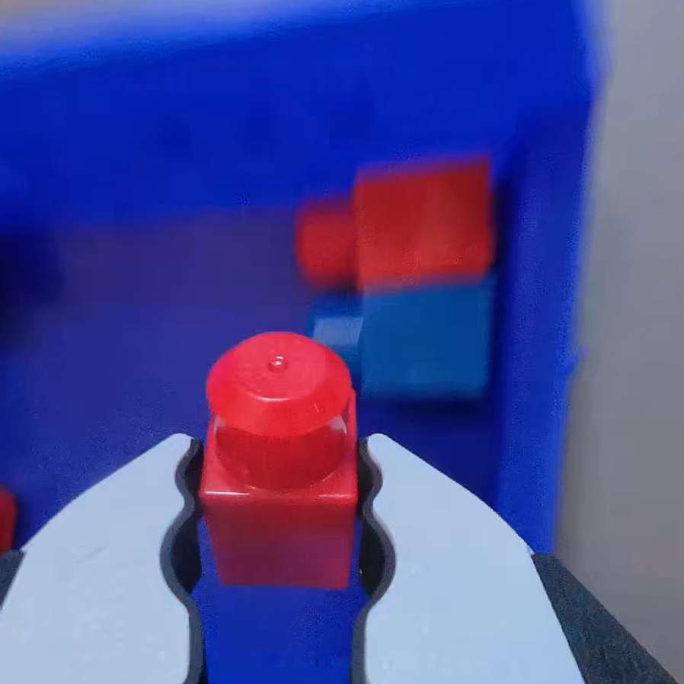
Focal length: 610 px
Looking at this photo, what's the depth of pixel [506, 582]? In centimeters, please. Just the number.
8.6
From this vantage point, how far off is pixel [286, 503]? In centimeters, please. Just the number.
11.5
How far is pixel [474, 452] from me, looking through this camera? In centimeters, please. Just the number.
22.4
